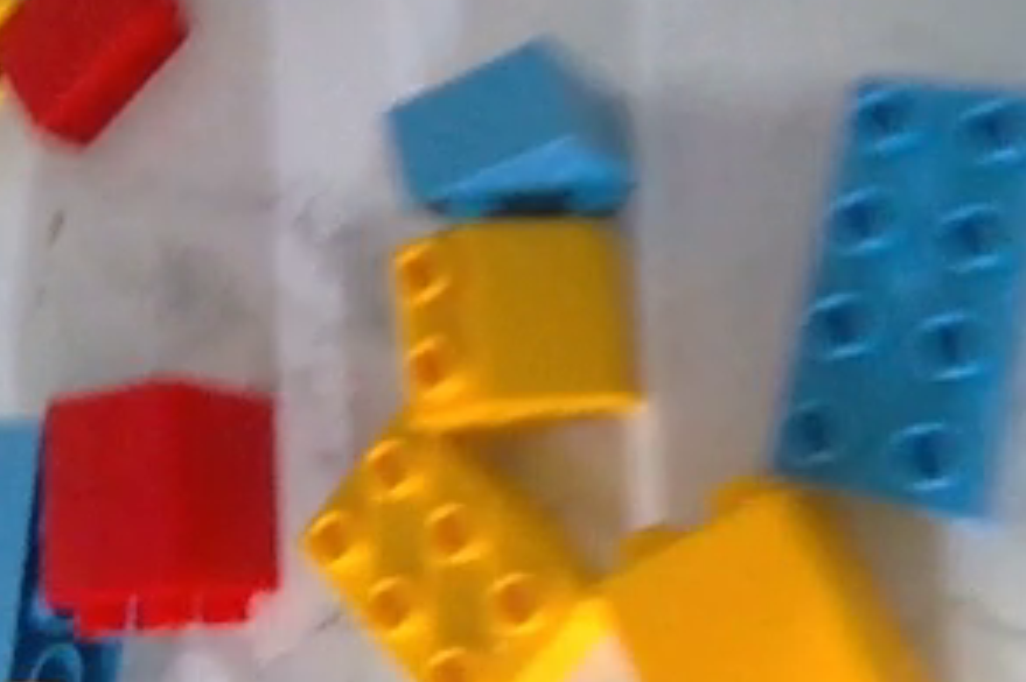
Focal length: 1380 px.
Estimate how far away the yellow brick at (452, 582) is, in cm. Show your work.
Real size ≈ 3.4 cm
Endpoints: (385, 650), (534, 501)
Size in pixels = √((534 - 385)² + (650 - 501)²) = 211 px
Depth = focal length · real size / size in pixels = 1380 · 3.4 / 211 = 22.2 cm
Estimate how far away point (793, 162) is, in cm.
23.6
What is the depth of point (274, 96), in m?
0.292
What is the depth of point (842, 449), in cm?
19.7
